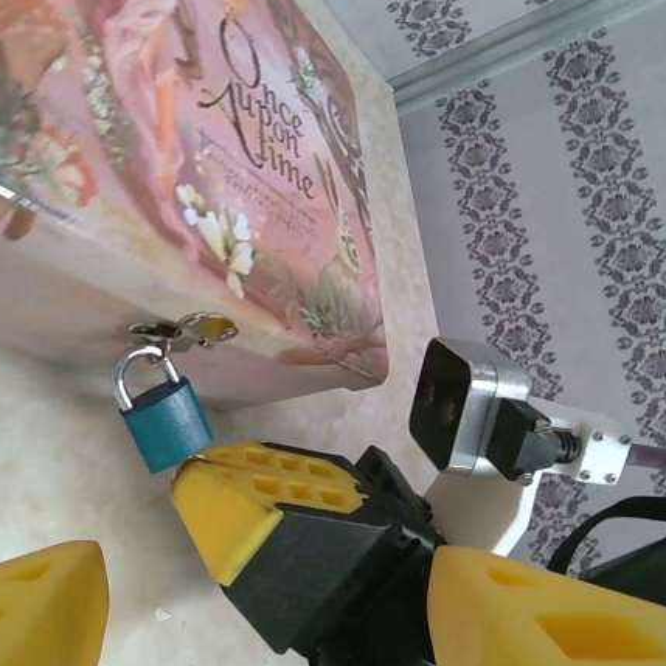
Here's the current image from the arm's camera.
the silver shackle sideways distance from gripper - 4.0 centimetres left
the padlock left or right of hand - left
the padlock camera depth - 19.4 centimetres
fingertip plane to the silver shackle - 10.8 centimetres
